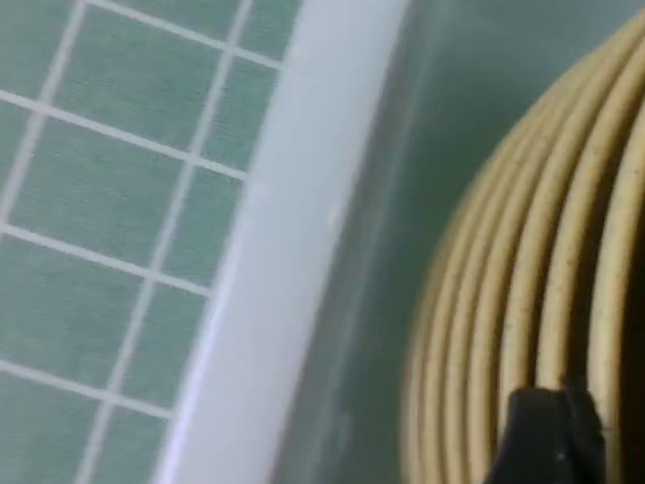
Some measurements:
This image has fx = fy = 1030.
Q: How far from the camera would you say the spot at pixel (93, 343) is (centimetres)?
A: 33.0
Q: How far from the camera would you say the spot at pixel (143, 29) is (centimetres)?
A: 34.4
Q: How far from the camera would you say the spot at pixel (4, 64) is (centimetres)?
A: 34.0
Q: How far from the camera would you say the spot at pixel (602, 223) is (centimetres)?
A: 13.4
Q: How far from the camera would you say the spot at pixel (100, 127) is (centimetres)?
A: 33.9
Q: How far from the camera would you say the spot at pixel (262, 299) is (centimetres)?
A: 20.1
